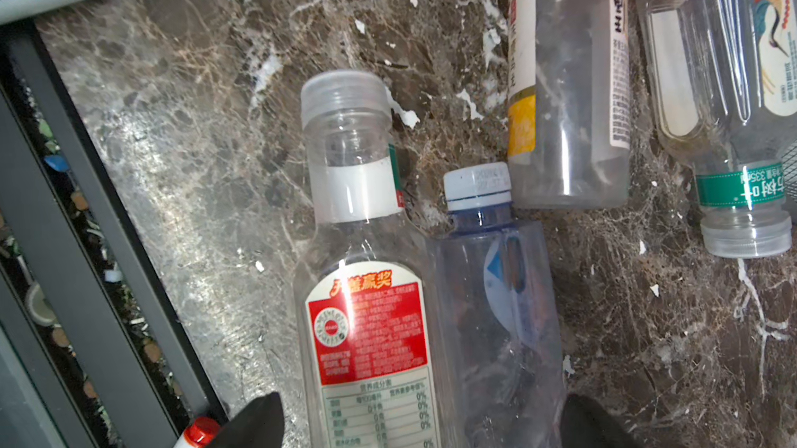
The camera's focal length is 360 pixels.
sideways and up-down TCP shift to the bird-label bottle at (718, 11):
Right by 157 millimeters, up by 92 millimeters
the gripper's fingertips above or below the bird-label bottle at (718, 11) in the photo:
Below
